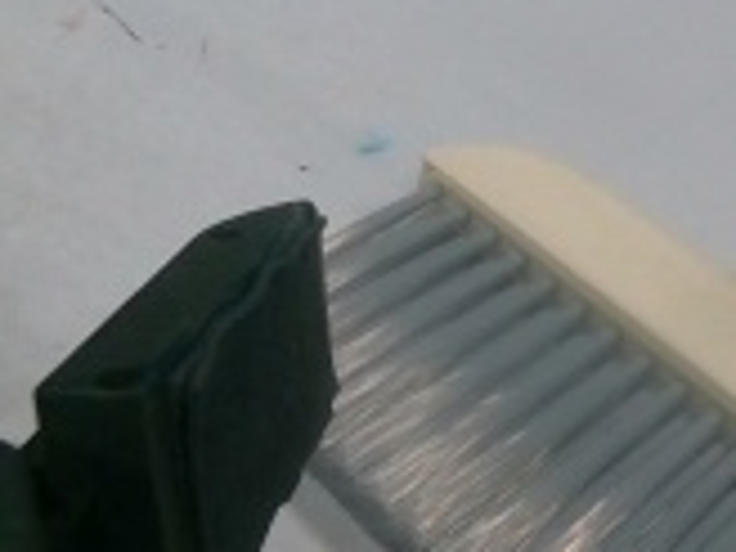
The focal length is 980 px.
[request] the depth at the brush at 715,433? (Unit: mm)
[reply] I'd say 195 millimeters.
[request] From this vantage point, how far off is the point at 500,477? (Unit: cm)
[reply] That's 18.7 centimeters.
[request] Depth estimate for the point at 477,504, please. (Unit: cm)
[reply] About 18.2 centimeters.
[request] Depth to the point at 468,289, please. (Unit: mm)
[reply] The camera is 219 millimeters from the point at 468,289.
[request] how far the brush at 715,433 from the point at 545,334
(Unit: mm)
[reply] Somewhere around 42 millimeters.
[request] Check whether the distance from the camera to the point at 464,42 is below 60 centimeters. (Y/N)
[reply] Y
